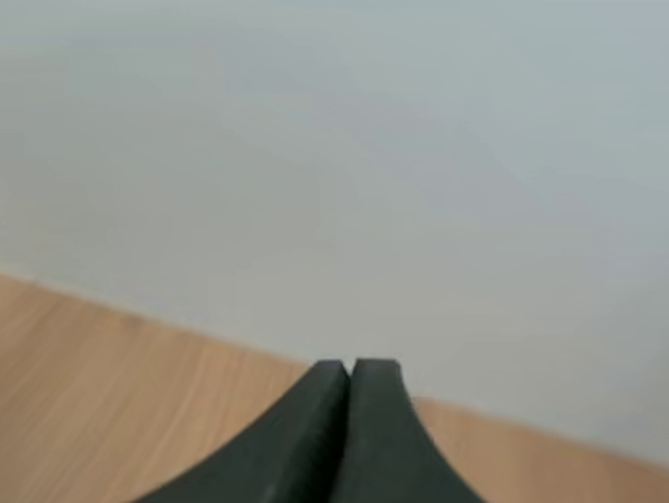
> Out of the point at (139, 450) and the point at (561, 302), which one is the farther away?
the point at (561, 302)
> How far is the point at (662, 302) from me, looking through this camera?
484 millimeters
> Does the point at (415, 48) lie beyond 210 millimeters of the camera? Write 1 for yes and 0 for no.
1
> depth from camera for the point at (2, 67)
468 millimeters
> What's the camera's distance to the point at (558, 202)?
464 millimeters
